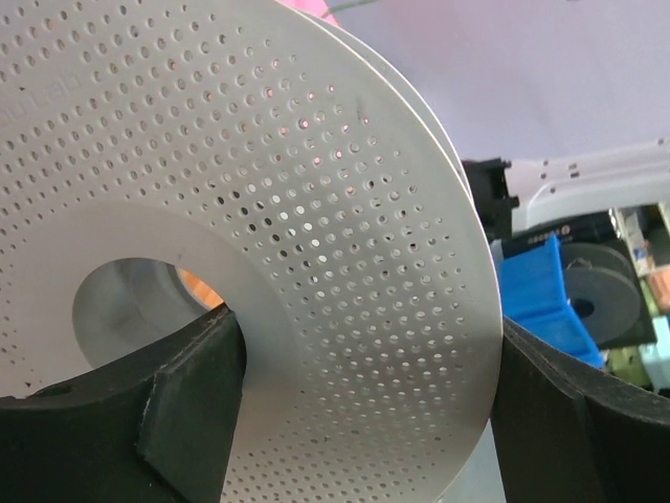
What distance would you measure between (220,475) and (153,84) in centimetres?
9.6

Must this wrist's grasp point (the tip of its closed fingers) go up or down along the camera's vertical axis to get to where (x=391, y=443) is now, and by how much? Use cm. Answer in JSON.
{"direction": "down", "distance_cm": 3.5}

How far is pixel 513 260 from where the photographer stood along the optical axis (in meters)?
0.814

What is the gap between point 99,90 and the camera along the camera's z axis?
0.371 ft

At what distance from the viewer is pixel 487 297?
11.1 centimetres

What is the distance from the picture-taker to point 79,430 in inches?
2.28

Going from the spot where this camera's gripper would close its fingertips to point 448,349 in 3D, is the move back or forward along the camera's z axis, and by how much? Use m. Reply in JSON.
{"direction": "back", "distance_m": 0.032}

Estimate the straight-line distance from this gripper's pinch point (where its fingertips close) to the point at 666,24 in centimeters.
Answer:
71.1

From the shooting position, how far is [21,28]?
0.112 m

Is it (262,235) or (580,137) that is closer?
(262,235)

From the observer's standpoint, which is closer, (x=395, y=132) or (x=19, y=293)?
(x=395, y=132)

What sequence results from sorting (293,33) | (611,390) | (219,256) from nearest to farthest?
1. (611,390)
2. (293,33)
3. (219,256)

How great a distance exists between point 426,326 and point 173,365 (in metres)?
0.062

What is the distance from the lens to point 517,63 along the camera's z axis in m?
0.678

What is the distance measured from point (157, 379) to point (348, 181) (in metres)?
0.058

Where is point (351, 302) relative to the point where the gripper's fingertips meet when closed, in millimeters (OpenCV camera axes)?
(-6, -7, -32)

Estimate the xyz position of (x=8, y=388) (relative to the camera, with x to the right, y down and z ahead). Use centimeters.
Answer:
(-10.0, 4.2, 14.6)

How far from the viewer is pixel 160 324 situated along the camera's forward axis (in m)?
0.152

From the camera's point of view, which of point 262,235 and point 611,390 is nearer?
point 611,390

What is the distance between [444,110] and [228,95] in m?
0.720

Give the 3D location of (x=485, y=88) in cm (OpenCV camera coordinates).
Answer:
(24.5, -26.5, 71.9)

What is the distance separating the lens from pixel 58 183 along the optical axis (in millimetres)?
123

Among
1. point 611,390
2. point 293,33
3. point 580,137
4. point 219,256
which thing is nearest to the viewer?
point 611,390

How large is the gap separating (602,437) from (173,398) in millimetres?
72

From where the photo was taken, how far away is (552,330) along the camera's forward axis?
0.746m

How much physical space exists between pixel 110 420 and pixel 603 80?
0.797 metres

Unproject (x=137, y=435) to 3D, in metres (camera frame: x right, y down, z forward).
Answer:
(-0.031, 0.029, 0.072)
